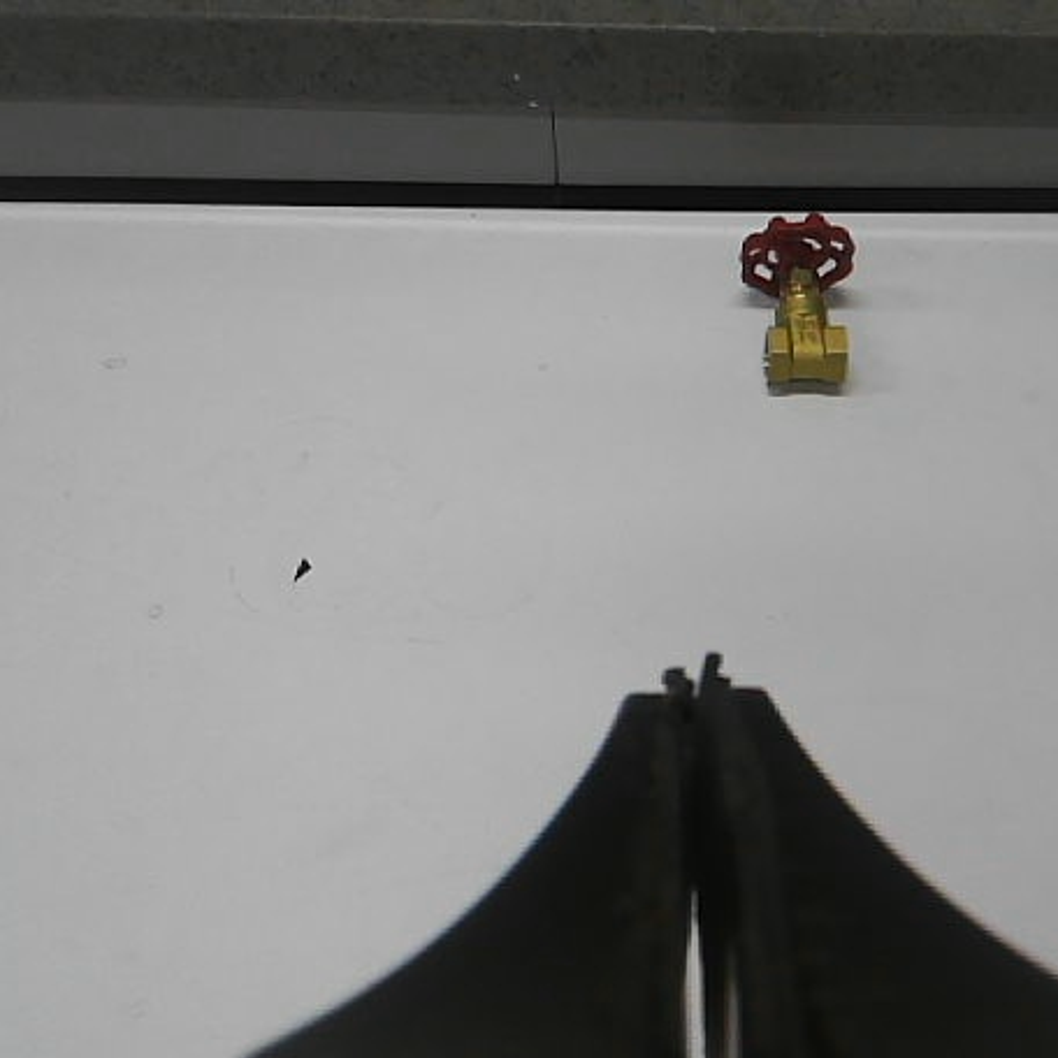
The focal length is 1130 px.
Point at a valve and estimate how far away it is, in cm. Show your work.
Pixel: (792, 261)
Edges: (796, 221), (796, 390)
Apparent span = 390 - 221 = 169 px
Physical span ≈ 7.3 cm
Depth = focal length * physical span / apparent span = 1130 * 7.3 / 169 = 48.8 cm
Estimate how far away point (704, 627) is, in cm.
40.9
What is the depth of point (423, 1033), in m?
0.062
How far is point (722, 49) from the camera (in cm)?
50.3
